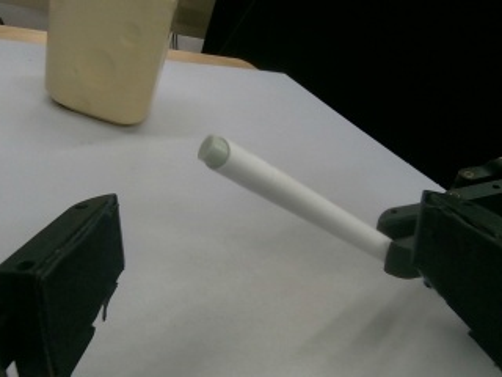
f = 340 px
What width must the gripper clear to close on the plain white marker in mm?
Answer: Probably around 12 millimetres.
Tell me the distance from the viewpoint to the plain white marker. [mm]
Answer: The camera is 126 millimetres from the plain white marker.
